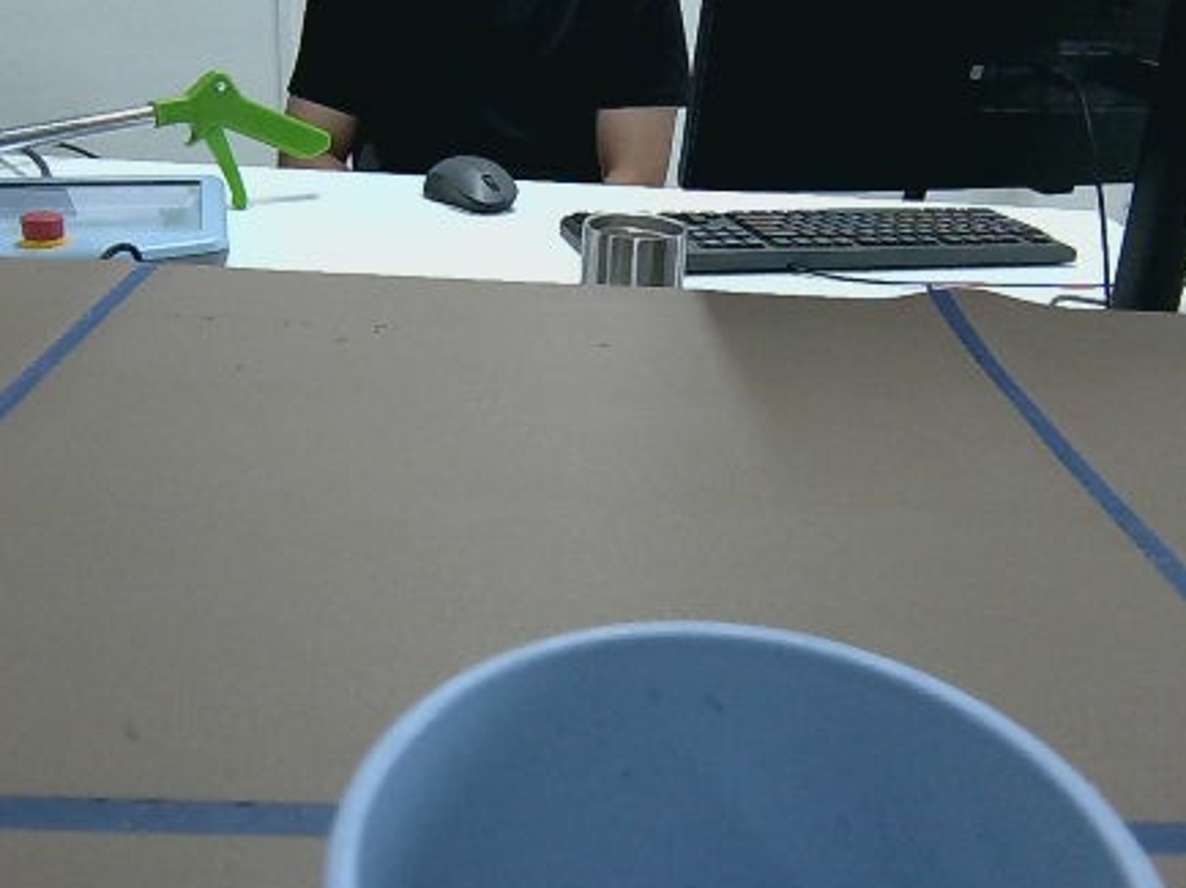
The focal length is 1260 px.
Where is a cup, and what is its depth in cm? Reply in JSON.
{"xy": [755, 864], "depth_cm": 15.9}
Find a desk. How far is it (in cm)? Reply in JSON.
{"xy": [373, 236], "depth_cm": 108.7}
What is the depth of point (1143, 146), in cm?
72.7
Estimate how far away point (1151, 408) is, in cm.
53.3
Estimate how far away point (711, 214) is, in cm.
115.5
